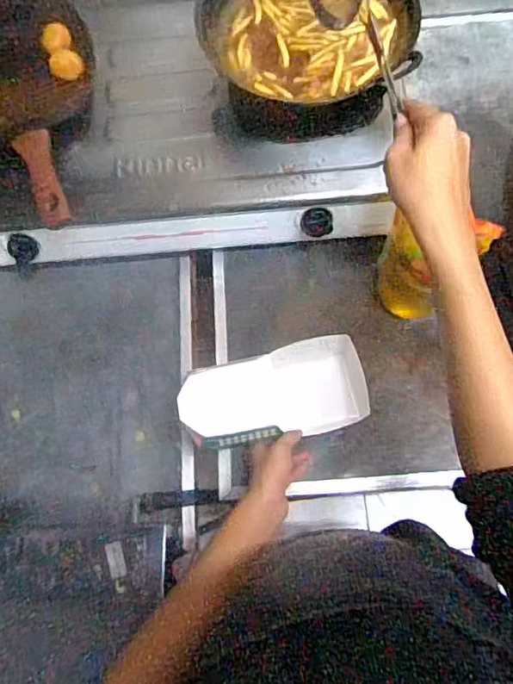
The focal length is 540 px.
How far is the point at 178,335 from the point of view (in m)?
0.809

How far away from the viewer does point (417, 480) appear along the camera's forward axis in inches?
28.39

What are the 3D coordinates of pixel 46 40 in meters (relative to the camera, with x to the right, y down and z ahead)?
(-0.295, -0.424, 0.765)

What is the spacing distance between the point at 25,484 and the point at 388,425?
19.59 inches

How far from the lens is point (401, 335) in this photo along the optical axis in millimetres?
762

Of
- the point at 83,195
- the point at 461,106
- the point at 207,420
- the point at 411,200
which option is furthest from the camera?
the point at 461,106

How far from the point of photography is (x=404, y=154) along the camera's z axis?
1.474 feet

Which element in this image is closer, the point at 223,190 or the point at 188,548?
the point at 188,548

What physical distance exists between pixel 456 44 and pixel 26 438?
3.127ft

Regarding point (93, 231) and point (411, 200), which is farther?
point (93, 231)

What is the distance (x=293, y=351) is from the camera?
72.0cm

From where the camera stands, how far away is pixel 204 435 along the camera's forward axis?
0.658m

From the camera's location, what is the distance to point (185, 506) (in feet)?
2.346

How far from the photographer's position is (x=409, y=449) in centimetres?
74.3

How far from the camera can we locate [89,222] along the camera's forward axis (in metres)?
0.766

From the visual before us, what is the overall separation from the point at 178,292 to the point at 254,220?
15.8 cm

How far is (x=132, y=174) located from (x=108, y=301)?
0.198m

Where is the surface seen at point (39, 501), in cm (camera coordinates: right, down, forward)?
(-28.3, 20.8, 70.7)

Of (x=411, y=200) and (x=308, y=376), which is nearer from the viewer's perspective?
(x=411, y=200)

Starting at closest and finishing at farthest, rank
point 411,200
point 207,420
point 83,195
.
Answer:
point 411,200 → point 207,420 → point 83,195

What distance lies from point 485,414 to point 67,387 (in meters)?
0.583

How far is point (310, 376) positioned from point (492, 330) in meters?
0.299

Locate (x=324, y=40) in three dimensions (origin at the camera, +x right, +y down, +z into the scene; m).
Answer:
(0.089, -0.396, 0.714)
